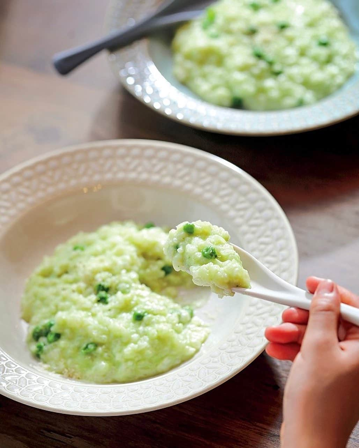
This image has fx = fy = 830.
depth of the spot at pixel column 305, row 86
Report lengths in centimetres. The camera is 72.3 centimeters from the spot at pixel column 305, row 86.
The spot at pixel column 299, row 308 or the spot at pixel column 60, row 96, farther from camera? The spot at pixel column 60, row 96 is further away.
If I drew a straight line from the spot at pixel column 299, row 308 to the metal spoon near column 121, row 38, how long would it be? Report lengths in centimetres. Approximately 35.1 centimeters.
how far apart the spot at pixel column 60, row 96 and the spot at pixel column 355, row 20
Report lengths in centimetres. Somewhere around 29.4 centimeters.
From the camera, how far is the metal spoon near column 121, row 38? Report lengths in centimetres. 74.3 centimeters, roughly.
